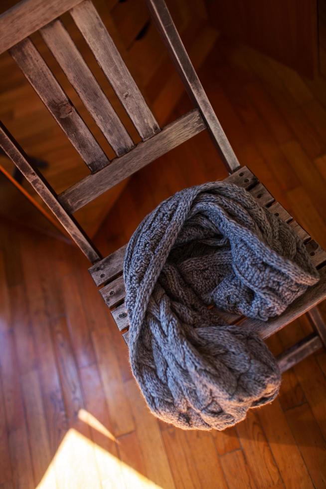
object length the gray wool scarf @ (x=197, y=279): 0.48 m
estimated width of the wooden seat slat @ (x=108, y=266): 0.05 m
